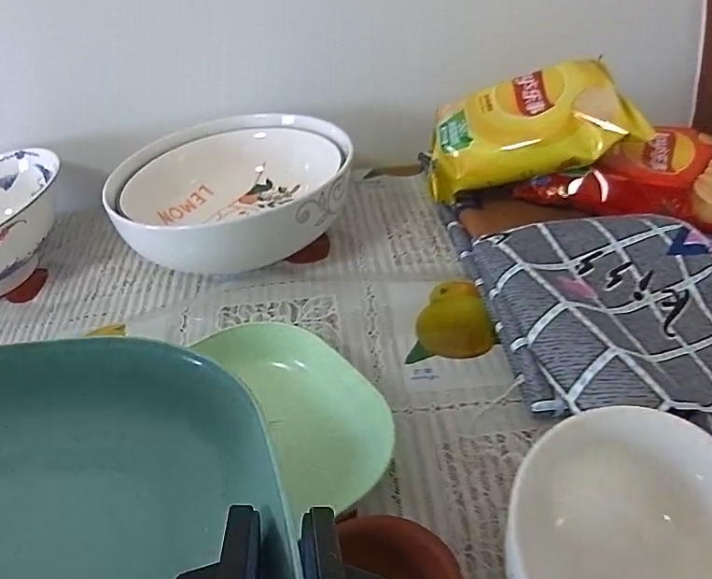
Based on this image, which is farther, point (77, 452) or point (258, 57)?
point (258, 57)

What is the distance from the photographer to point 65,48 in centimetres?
45.2

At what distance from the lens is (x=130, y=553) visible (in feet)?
0.41

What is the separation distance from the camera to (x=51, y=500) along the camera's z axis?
0.13 metres

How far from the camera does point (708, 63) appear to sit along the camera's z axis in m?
0.52

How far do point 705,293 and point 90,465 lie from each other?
36.9cm

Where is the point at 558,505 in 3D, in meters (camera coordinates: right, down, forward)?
(0.090, 0.089, 0.226)

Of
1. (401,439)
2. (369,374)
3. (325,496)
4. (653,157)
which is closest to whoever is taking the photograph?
(325,496)

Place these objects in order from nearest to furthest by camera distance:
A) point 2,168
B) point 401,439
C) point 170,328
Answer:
point 401,439 → point 170,328 → point 2,168

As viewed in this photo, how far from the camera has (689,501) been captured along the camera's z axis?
0.22 metres

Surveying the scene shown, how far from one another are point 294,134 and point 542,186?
214 mm

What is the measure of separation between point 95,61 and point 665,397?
20.24 inches

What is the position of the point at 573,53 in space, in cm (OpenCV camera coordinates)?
(22.5, -24.5, 52.6)

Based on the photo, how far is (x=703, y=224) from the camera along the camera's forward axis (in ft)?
1.28

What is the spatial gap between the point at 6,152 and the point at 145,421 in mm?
472

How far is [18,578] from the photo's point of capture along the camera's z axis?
4.58 inches

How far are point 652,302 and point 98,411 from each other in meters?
0.32

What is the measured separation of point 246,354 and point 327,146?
0.675 feet

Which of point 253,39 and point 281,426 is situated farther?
point 253,39

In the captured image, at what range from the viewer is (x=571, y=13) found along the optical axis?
19.67 inches

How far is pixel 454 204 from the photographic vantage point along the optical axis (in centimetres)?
46.9

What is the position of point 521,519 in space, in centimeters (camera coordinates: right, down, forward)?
(6.6, 8.6, 20.3)

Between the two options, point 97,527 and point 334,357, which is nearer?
point 97,527
